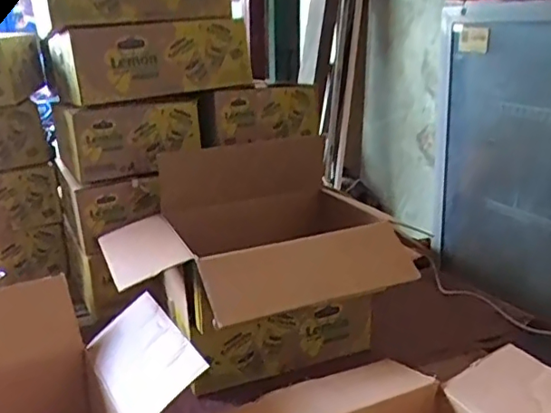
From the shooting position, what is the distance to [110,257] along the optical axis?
0.908 metres

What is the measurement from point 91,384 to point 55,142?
630mm

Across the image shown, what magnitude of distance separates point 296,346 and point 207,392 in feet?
0.554

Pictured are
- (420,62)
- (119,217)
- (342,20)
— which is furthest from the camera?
(342,20)

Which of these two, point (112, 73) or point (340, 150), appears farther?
point (340, 150)

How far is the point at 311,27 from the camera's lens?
2.236m

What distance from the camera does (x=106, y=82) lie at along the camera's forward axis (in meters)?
1.010

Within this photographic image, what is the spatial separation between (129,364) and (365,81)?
1.723 meters

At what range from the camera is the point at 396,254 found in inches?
34.77

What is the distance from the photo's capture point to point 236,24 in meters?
1.076

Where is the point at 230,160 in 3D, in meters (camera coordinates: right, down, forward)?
(-0.092, -0.093, 1.144)

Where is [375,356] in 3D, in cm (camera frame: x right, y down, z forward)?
(18.9, 28.3, 105.8)

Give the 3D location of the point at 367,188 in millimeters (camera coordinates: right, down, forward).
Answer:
(399, -77, 2431)

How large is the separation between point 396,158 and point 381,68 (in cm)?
35.8

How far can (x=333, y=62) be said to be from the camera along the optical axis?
2.209m

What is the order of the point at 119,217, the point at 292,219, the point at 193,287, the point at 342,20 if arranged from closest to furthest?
1. the point at 193,287
2. the point at 119,217
3. the point at 292,219
4. the point at 342,20

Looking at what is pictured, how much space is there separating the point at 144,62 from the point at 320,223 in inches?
18.26

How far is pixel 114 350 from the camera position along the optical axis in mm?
782

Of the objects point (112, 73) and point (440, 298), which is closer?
point (112, 73)

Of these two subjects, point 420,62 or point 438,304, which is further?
point 420,62

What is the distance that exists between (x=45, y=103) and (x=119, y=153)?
310 mm

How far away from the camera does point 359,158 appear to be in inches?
93.31

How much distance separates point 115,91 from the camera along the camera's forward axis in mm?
1022
